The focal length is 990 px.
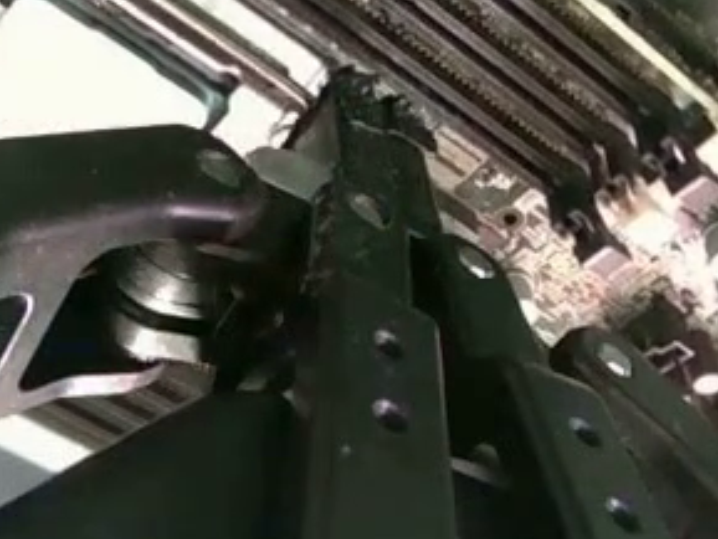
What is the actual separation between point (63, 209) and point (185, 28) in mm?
83

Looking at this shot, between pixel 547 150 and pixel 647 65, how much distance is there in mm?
23

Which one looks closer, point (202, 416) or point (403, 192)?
point (202, 416)

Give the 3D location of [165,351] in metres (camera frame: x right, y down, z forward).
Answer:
(-0.022, 0.009, 0.109)

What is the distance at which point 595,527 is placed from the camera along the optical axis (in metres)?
0.081

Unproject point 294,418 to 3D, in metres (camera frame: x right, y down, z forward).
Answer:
(-0.006, 0.012, 0.084)

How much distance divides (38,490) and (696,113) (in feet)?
0.442

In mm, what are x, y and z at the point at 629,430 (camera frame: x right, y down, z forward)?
(29, 17, 111)

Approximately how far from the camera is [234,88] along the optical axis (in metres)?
0.168

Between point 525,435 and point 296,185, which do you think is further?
point 296,185

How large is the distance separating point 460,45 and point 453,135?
0.021 m

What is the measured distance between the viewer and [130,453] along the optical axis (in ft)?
0.249

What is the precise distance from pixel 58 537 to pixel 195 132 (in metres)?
0.057

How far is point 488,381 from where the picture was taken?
10.2cm

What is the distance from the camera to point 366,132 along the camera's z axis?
0.138 meters

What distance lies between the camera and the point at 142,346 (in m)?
0.108

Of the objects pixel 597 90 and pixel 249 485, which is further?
pixel 597 90

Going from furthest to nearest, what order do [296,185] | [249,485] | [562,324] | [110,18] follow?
[562,324] → [110,18] → [296,185] → [249,485]

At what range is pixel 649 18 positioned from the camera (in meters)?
0.162

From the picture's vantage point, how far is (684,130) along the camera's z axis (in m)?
0.168

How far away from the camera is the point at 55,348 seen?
0.336 feet

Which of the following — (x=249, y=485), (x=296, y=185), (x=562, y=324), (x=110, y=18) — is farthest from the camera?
(x=562, y=324)
